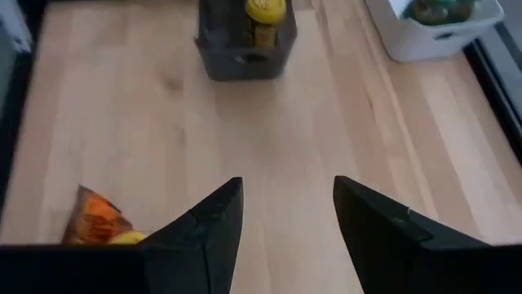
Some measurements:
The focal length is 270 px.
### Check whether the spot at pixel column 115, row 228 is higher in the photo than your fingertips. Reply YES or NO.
NO.

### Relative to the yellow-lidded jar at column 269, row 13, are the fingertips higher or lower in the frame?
In the frame, the fingertips appear lower than the yellow-lidded jar at column 269, row 13.

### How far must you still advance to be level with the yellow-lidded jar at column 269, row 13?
0.286 m or so.

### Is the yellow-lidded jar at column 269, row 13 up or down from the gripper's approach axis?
Move the gripper up.

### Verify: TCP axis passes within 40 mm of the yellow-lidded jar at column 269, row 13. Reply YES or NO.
NO

